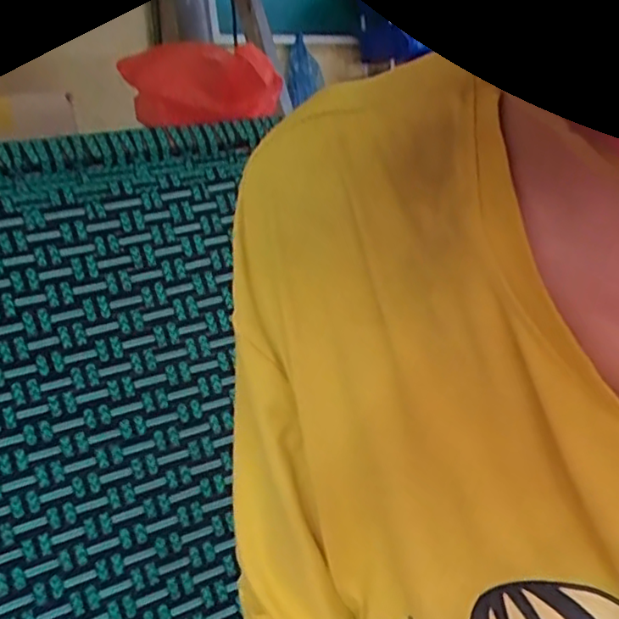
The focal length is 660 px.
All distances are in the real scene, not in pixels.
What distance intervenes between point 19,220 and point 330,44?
1409mm

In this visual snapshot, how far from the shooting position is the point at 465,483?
26.6 centimetres

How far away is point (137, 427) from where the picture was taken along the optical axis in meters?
0.657

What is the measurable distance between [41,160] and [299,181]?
47.8 cm

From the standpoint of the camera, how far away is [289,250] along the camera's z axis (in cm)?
28.2

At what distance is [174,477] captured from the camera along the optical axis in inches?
26.06

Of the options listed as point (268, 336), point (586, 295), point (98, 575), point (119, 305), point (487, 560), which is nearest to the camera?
point (586, 295)

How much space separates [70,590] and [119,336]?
0.791ft

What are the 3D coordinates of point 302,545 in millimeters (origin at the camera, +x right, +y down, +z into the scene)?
(-4, 121, 337)

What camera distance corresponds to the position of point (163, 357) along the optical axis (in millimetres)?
684

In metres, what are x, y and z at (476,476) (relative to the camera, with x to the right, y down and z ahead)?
(0.066, 0.067, 0.263)

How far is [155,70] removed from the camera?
993 millimetres

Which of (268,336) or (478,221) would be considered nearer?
(478,221)

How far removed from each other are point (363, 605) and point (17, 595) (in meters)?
0.398

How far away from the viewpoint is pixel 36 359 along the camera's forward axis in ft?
2.071

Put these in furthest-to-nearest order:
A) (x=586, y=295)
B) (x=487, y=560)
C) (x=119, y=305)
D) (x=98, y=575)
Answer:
(x=119, y=305) > (x=98, y=575) > (x=487, y=560) > (x=586, y=295)

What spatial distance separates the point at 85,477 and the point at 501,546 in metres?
0.470

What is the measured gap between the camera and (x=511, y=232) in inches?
8.66

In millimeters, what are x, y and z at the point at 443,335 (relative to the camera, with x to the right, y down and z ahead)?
(51, 10, 254)

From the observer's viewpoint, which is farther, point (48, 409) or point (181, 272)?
point (181, 272)

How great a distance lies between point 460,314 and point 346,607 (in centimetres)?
18.4

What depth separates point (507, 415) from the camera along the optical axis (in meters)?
0.247

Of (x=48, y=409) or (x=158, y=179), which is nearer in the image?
(x=48, y=409)
